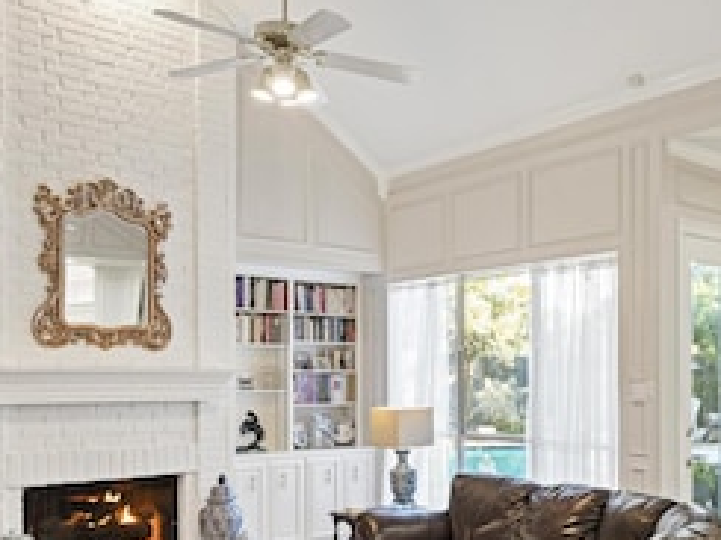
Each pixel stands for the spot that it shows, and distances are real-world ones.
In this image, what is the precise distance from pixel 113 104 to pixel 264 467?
275 centimetres

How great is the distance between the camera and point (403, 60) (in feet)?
21.0

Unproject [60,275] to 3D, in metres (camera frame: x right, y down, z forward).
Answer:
(-1.83, 0.08, 6.05)

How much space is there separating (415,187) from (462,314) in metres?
1.14

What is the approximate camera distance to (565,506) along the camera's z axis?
4.37 m

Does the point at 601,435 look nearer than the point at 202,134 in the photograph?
Yes

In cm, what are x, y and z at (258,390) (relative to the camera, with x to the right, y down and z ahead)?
(-78, 100, 733)

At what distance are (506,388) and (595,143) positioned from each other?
194cm

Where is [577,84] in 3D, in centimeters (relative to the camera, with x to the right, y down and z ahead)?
(143, -119, 572)

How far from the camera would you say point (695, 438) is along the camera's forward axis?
5403 mm

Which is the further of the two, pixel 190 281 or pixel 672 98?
pixel 190 281

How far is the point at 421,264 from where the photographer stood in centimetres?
718

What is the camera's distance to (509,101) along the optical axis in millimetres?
6178

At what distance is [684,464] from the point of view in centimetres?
514

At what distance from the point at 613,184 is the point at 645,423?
1.57 m

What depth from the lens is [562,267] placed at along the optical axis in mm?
6024

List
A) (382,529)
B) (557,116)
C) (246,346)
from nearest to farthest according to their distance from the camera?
1. (382,529)
2. (557,116)
3. (246,346)

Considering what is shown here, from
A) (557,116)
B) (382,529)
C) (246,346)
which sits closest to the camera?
(382,529)

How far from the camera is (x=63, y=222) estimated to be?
6.10 m

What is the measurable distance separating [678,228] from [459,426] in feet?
8.12

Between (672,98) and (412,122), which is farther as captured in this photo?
(412,122)

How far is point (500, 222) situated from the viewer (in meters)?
6.46

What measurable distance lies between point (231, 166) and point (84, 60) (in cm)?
113
